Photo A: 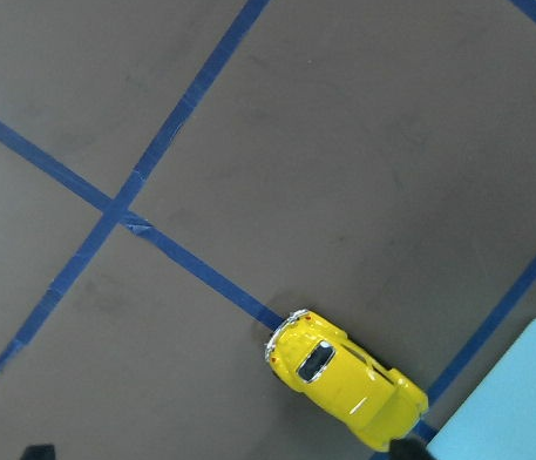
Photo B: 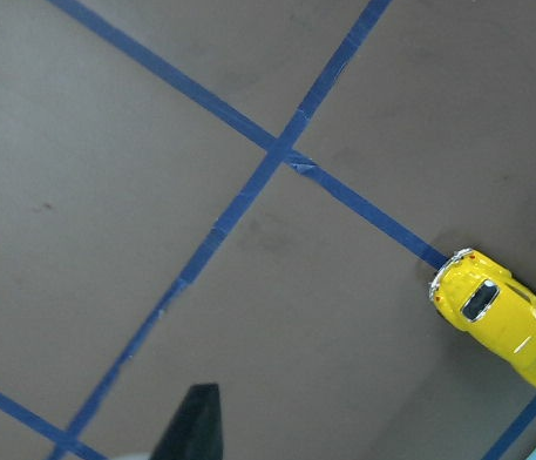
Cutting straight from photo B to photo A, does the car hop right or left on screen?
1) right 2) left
2
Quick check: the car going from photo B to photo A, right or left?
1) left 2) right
1
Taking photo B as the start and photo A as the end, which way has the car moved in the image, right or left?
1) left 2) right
1
